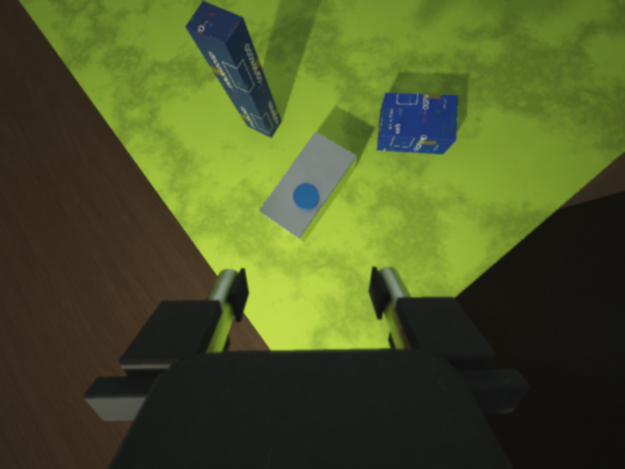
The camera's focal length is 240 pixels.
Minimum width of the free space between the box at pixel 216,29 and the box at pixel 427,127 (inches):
5.8
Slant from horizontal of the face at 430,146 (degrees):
90
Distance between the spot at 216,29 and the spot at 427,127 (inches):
10.1
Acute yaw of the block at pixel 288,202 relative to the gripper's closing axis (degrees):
54
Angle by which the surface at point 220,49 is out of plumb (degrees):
0
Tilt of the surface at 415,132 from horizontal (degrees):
2
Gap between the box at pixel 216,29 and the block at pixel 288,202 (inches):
2.8
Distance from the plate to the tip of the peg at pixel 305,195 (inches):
0.4
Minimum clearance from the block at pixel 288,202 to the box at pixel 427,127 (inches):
1.7
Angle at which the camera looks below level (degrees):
80
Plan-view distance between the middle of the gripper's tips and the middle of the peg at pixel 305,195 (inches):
3.9
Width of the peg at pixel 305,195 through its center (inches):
1.3
